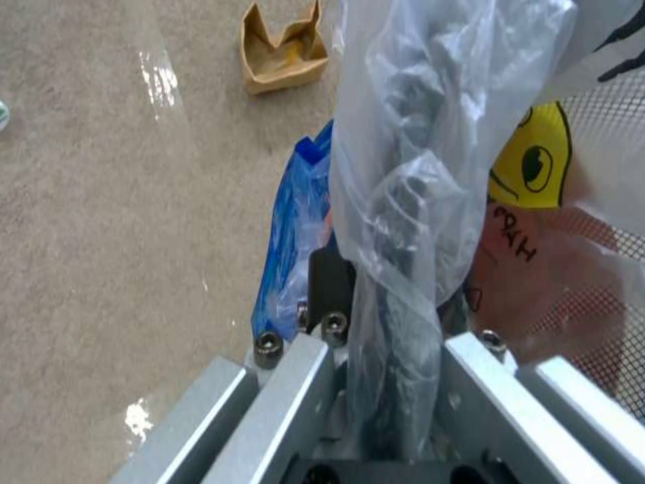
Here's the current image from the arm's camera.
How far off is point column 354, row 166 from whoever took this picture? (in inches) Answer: 3.4 in.
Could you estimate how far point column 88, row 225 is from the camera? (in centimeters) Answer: 42.7 cm.
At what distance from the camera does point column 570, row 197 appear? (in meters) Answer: 0.176 m.
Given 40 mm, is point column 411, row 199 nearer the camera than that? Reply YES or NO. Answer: NO.
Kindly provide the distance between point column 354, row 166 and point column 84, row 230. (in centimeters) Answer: 46.2 cm.
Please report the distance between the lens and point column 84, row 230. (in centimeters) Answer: 42.4 cm.
